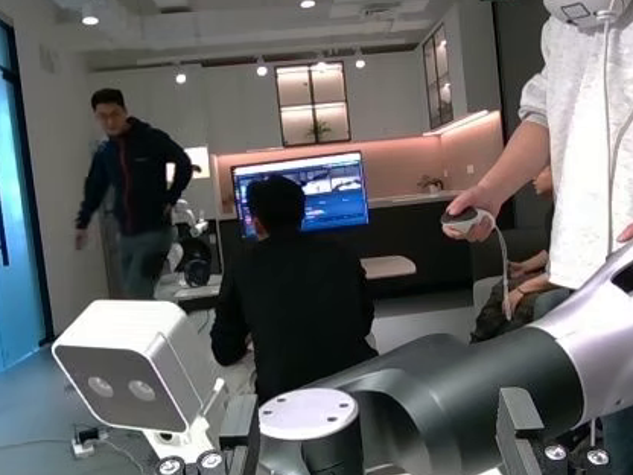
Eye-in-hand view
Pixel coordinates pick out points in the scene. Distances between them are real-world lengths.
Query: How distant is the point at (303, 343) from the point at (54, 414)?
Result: 2.38 m
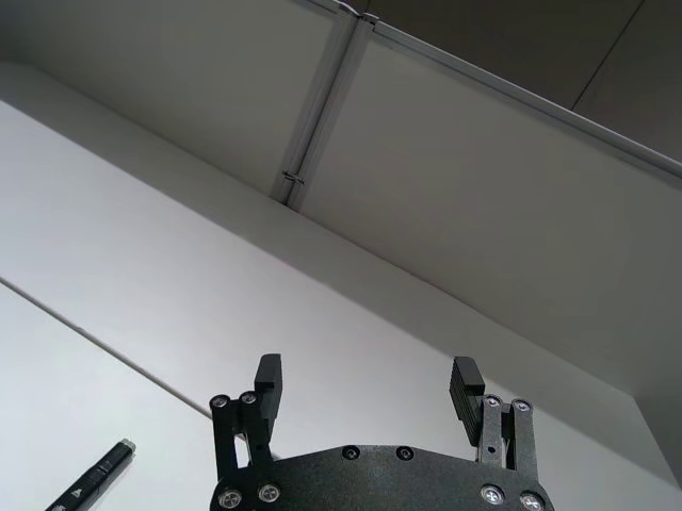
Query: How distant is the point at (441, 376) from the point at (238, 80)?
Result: 0.65 m
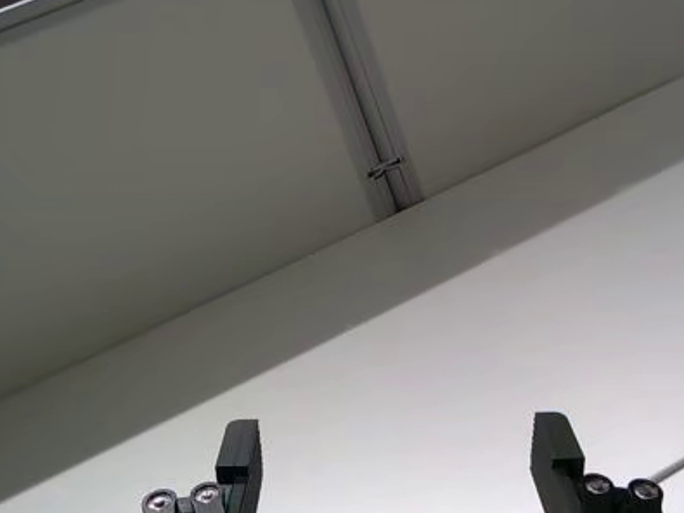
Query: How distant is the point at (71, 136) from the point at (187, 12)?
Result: 0.15 m
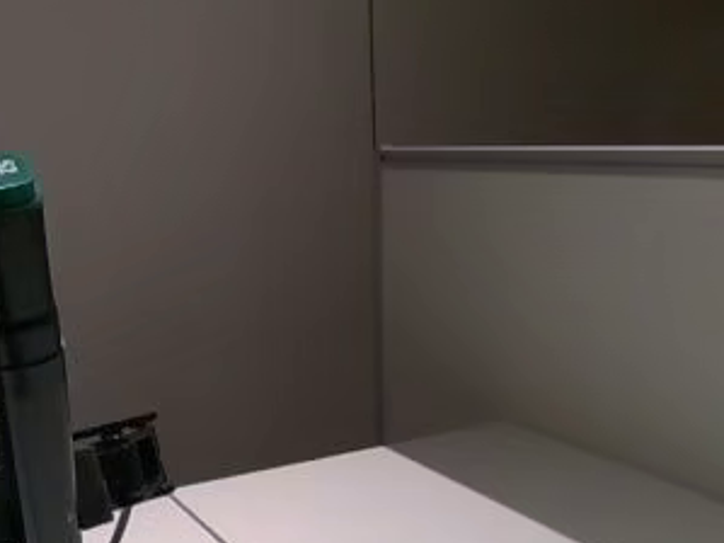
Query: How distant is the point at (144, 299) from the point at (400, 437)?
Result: 0.55 m
